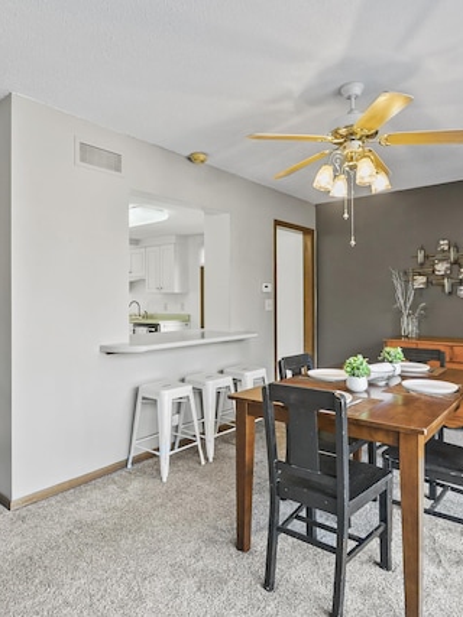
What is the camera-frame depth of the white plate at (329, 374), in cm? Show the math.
Edges: (307, 374), (346, 374)
True size across the view ≈ 23.4 cm
Size in the image = 346 − 307 = 39 px
Focal length ≈ 450 px
Depth = focal length × true size ÷ size in the image = 450 × 23.4 ÷ 39 = 270.0 cm
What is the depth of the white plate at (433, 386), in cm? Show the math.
Edges: (401, 383), (458, 389)
True size across the view ≈ 29.8 cm
Size in the image = √((458 − 401)² + (389 − 383)²) = 57 px
Depth = focal length × true size ÷ size in the image = 450 × 29.8 ÷ 57 = 235.3 cm
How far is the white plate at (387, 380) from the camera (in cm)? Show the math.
Edges: (368, 382), (401, 380)
True size across the view ≈ 18.3 cm
Size in the image = √((401 − 368)² + (382 − 380)²) = 33 px
Depth = focal length × true size ÷ size in the image = 450 × 18.3 ÷ 33 = 249.5 cm
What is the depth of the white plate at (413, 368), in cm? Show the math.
Edges: (400, 367), (430, 370)
True size across the view ≈ 19.0 cm
Size in the image = √((430 − 400)² + (370 − 367)²) = 30 px
Depth = focal length × true size ÷ size in the image = 450 × 19.0 ÷ 30 = 285.0 cm
